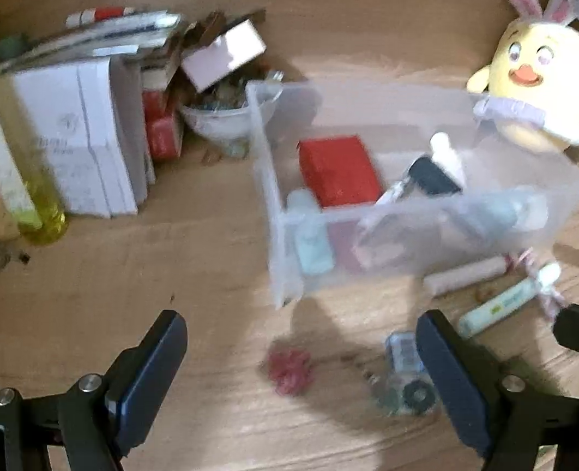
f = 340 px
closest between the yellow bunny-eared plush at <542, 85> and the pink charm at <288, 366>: The pink charm
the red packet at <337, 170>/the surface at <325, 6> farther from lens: The surface at <325, 6>
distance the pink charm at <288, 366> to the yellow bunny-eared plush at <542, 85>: 38.6 centimetres
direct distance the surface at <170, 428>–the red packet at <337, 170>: 21.7 centimetres
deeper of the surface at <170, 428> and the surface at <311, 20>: The surface at <311, 20>
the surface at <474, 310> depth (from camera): 18.9 centimetres
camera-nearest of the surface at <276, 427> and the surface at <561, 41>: The surface at <276, 427>
